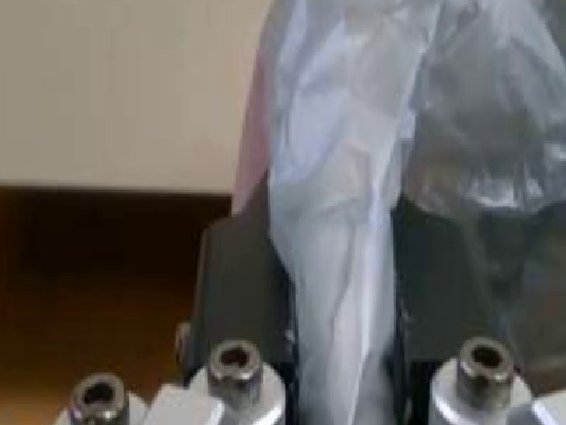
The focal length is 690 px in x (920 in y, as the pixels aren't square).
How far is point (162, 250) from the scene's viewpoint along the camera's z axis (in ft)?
2.126

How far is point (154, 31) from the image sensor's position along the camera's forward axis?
1.024ft

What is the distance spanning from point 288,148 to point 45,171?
256mm

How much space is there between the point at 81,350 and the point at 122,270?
82 mm

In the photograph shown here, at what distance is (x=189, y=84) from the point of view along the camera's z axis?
1.074 ft

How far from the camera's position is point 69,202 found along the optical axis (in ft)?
2.213

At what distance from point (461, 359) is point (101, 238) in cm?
59.3

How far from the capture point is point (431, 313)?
0.101 meters

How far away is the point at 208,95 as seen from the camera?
1.086 ft

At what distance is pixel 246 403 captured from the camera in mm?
92

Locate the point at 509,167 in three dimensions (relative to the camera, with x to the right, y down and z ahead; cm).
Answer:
(4.5, -0.7, 13.9)

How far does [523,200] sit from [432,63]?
0.123 feet

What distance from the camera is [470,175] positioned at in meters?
0.139

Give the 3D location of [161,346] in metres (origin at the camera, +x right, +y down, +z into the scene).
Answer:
(-0.102, 0.084, 0.572)

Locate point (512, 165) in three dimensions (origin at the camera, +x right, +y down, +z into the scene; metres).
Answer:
(0.046, -0.007, 0.139)

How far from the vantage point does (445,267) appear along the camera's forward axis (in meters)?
0.110
